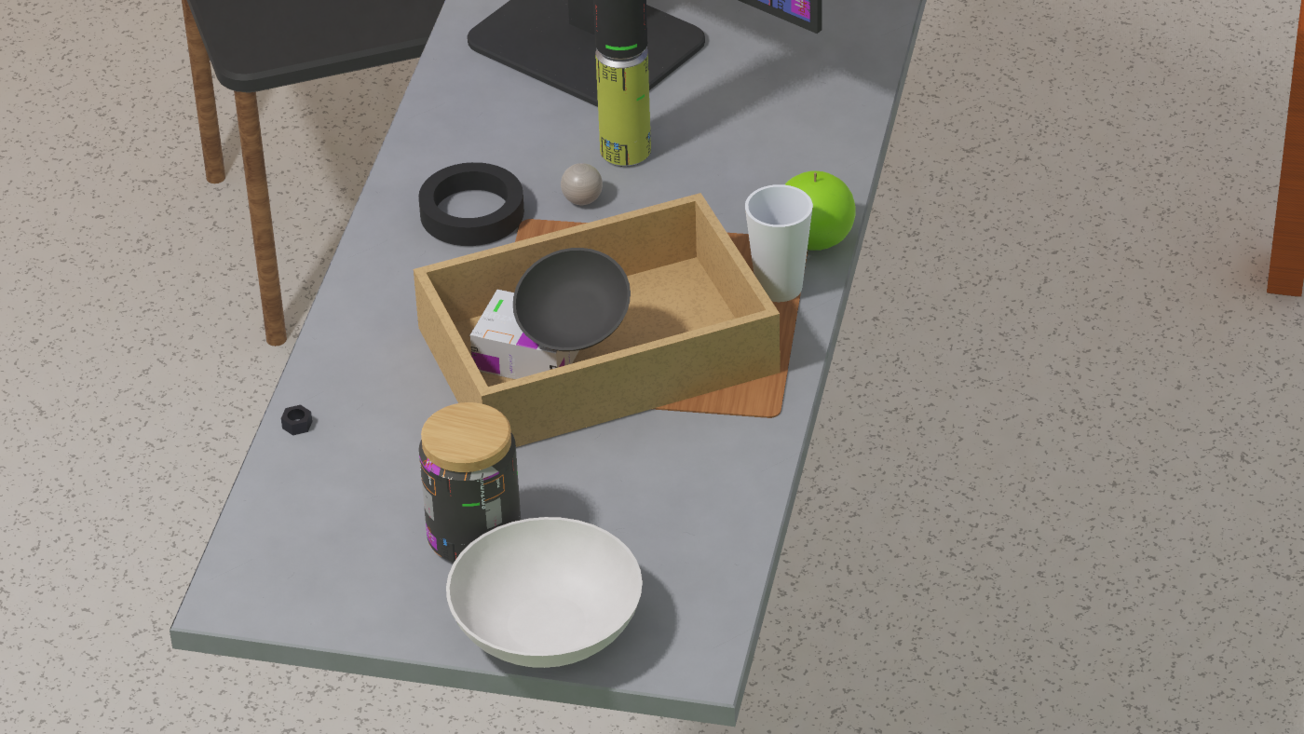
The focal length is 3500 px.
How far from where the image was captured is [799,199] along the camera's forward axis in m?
3.42

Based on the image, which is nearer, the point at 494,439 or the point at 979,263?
the point at 494,439

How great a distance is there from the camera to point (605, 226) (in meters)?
3.43

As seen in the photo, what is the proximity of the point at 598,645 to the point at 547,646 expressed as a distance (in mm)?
76

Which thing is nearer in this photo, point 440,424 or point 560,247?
point 440,424

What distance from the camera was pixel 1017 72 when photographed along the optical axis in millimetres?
5217

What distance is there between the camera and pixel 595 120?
12.091 ft

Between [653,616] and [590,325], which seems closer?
[653,616]

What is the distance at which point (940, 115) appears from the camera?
5.14 metres

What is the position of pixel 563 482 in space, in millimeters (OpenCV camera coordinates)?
(-82, 107, 3270)

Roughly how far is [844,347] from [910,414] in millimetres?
159

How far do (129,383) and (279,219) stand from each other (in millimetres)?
389

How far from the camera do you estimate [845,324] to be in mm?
4795

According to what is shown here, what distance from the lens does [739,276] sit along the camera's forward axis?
3.38m

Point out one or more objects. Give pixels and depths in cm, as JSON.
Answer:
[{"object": "can", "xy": [623, 109], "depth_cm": 357.1}, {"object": "bowl", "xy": [544, 591], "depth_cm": 315.6}]

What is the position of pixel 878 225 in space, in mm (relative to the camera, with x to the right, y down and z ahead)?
(321, -200, 4954)

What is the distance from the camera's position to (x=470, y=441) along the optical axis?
312.1 centimetres

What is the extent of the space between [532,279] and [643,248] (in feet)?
0.52
